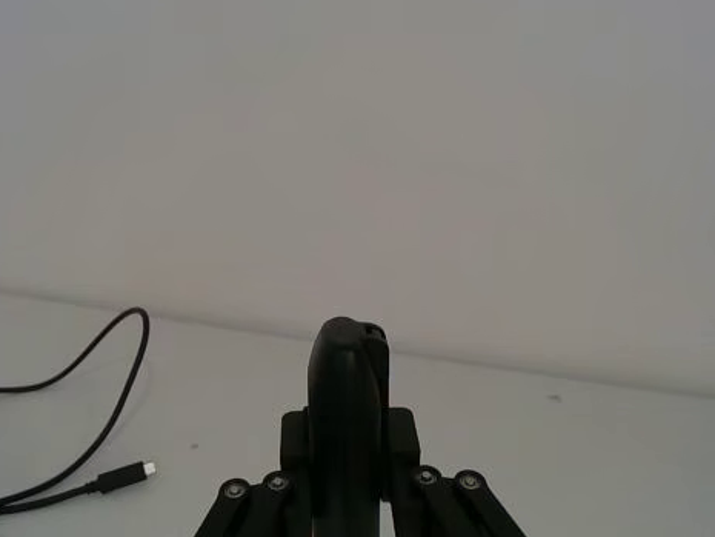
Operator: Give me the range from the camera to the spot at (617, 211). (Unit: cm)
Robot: 48.1 cm.
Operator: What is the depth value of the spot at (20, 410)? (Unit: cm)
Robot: 43.8 cm.
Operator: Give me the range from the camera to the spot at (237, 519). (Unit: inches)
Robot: 5.3 in.
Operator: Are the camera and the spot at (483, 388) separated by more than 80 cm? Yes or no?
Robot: No.
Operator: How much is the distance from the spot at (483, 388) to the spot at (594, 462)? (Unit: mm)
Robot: 102 mm.
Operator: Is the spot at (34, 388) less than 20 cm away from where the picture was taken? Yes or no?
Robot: No.
